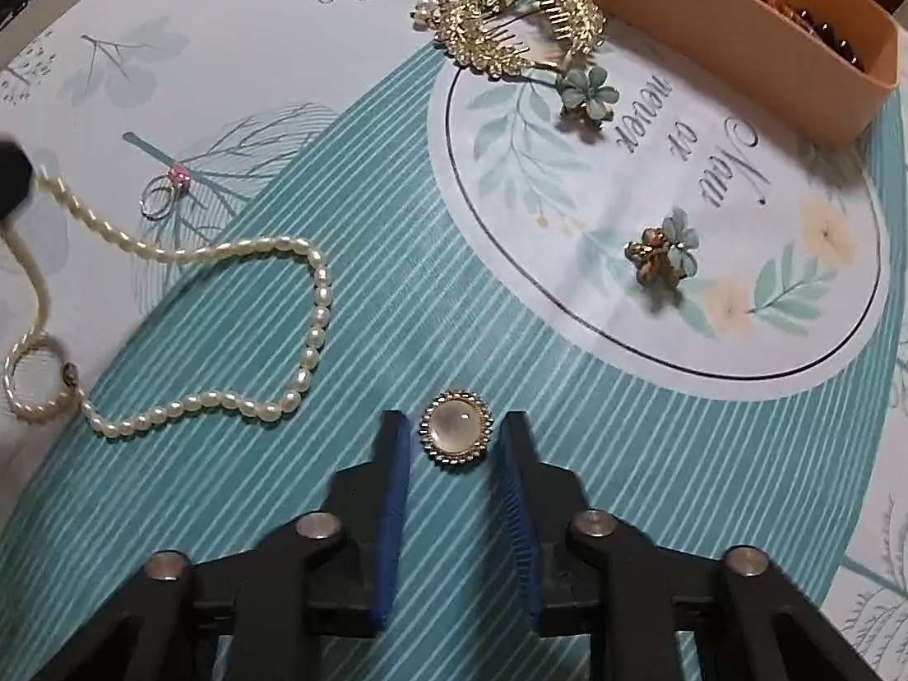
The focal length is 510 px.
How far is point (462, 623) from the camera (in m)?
0.110
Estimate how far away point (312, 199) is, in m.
0.161
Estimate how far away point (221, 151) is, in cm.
17.2
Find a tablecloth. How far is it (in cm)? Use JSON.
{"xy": [169, 496], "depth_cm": 12.1}
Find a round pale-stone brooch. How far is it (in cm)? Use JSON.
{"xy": [456, 429], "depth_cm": 12.8}
